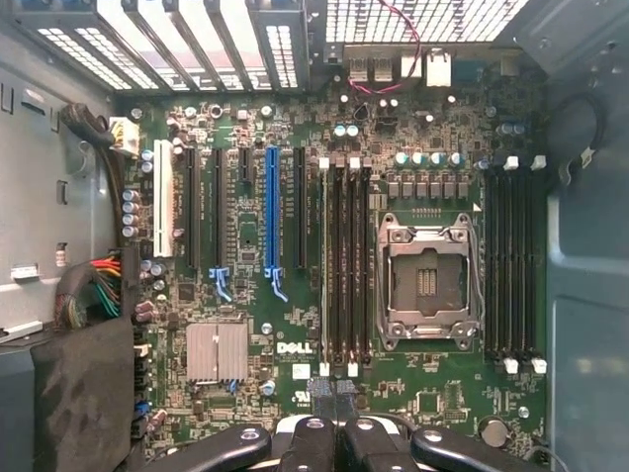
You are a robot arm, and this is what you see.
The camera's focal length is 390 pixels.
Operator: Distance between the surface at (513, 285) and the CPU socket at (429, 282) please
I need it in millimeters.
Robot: Approximately 63 mm
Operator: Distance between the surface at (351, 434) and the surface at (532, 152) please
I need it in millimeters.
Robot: Approximately 281 mm
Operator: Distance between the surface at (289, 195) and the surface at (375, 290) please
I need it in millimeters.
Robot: Approximately 97 mm
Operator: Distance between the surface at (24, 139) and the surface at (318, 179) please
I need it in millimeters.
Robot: Approximately 184 mm
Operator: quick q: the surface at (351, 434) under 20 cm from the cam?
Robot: Yes
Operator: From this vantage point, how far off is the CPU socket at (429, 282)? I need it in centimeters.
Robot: Approximately 29.4 cm
